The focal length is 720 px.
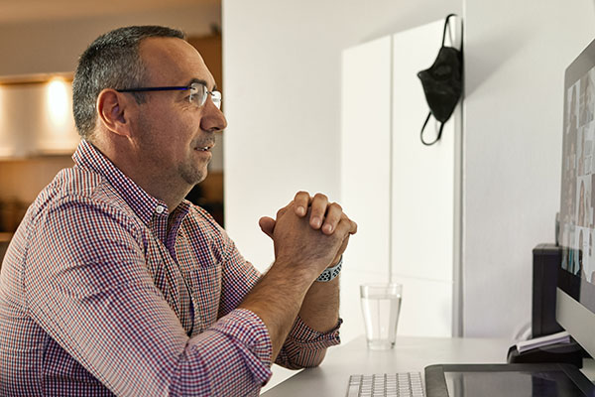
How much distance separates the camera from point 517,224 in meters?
1.84

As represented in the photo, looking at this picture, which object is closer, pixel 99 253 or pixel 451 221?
pixel 99 253

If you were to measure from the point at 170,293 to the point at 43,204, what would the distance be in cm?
26

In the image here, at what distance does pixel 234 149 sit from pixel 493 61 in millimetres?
1489

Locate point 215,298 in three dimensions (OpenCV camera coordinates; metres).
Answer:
(-0.16, 0.19, 1.38)

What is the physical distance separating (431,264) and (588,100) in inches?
43.1

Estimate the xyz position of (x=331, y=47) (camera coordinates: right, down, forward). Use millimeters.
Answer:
(135, -598, 2844)

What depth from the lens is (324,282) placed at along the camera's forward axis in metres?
1.47

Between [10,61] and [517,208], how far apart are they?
406 centimetres

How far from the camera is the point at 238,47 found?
10.1 ft

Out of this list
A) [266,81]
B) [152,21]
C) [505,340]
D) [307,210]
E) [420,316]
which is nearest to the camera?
[307,210]

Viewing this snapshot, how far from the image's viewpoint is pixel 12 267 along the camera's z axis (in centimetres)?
110

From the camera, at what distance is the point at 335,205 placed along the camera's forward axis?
49.4 inches

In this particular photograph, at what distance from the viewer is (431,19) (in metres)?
2.46

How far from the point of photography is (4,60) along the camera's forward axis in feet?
16.1

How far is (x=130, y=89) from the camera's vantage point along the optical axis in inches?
49.3

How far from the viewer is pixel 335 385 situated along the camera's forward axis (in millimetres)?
1314

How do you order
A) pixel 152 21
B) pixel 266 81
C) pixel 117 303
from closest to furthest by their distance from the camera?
pixel 117 303
pixel 266 81
pixel 152 21

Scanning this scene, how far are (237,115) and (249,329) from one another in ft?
7.27

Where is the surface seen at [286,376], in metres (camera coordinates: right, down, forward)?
(-0.05, 0.72, 2.93)

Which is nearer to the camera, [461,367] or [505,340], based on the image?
[461,367]

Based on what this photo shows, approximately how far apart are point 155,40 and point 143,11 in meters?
3.42

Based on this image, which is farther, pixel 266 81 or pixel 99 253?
pixel 266 81
